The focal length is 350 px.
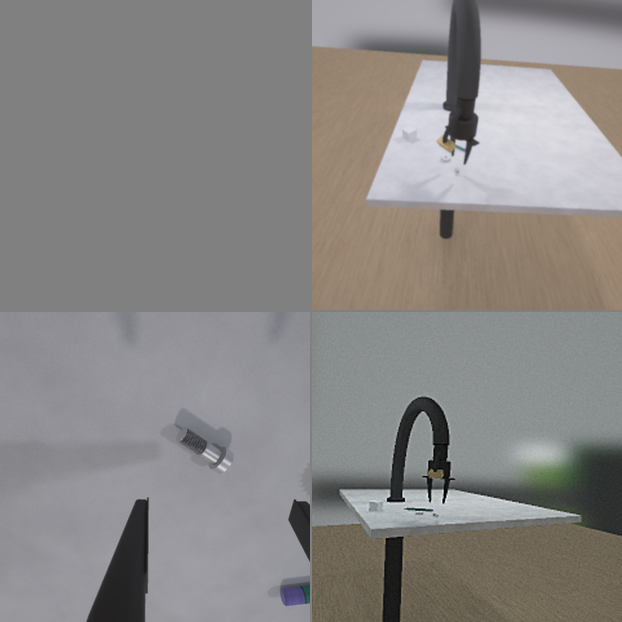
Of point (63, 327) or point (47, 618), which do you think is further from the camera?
point (47, 618)

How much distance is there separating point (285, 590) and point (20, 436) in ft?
0.594

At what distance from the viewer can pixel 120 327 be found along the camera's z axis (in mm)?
141

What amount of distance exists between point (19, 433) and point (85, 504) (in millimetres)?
50

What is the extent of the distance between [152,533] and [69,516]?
0.155ft

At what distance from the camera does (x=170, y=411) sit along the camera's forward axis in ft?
0.528

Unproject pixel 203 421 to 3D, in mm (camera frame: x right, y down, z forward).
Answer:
(23, -21, 164)

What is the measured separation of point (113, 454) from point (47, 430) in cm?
3.3

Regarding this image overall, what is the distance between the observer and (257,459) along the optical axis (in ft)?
0.577

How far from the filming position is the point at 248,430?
0.550ft

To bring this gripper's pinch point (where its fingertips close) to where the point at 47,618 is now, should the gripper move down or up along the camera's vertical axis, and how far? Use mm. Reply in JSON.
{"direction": "down", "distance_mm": 86}

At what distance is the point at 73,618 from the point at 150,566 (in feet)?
0.231

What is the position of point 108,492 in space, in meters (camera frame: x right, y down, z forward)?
(-0.025, 0.014, 0.182)

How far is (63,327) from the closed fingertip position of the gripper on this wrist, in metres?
0.095

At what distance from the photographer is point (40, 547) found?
0.200m

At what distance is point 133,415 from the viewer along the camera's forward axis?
0.528 feet

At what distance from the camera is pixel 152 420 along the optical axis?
0.163m

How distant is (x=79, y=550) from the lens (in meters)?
0.202

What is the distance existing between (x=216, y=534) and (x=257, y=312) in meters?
0.117

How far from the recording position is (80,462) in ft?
0.566

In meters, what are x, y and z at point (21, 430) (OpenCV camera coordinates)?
(-0.063, -0.017, 0.162)
